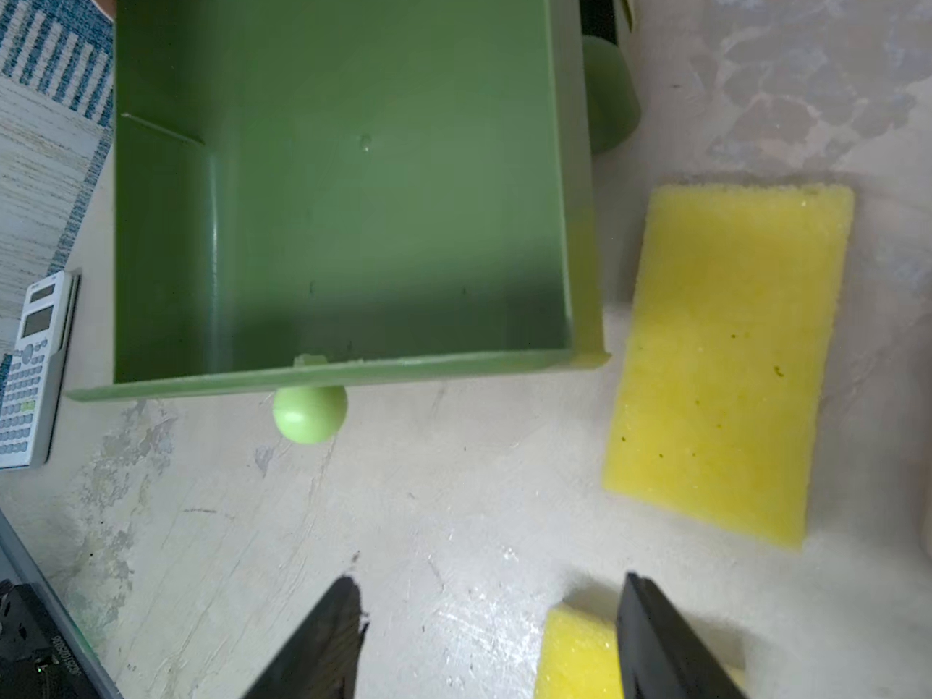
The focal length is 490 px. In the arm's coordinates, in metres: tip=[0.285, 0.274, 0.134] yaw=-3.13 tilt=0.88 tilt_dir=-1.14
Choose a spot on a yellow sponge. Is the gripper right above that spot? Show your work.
Yellow sponge: pixel (710, 447)
Going straight down, the gripper lands at: (625, 565)
Error right in the image ~ 0.038 m
Error up in the image ~ 0.040 m
Image right, in the arm's axes = (cos(yaw), sin(yaw)) = (cos(-3.13), sin(-3.13)) = (-1.000, -0.012)
Image up, in the arm's axes = (-sin(yaw), cos(yaw)) = (0.012, -1.000)
Move = error right * image right + error up * image up = 0.038 * (-1.000, -0.012) + 0.040 * (0.012, -1.000) = (-0.038, -0.040) m
Target = tip + move = (0.285, 0.274) + (-0.038, -0.040) = (0.247, 0.234) m
Length of the move = sqrt((-0.038)**2 + (-0.040)**2) = 0.055 m
Lined up (within 0.02 m)? 0.055 >= 0.02, so no
